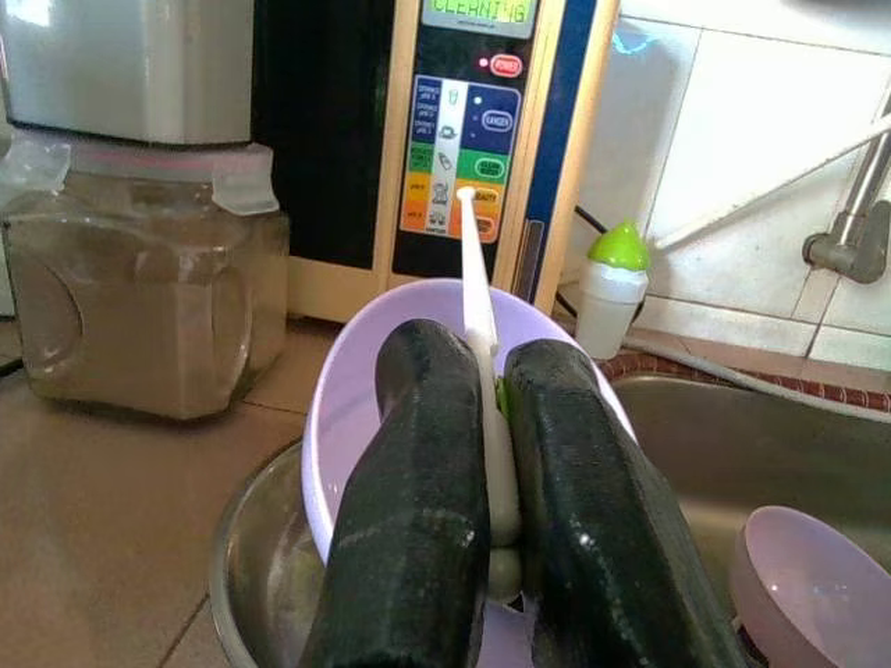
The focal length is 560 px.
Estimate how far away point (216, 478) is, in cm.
27.2
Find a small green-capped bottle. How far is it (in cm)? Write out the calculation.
Position in the image: (613, 285)
Opposite edges: (581, 282), (643, 298)
Size in the image = √((643 − 581)² + (298 − 282)²) = 64 px
Actual size ≈ 5.1 cm
Distance from the camera = focal length × actual size / size in the image = 560 × 5.1 / 64 = 44.6 cm
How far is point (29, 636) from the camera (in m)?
0.190
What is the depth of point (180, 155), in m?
0.254
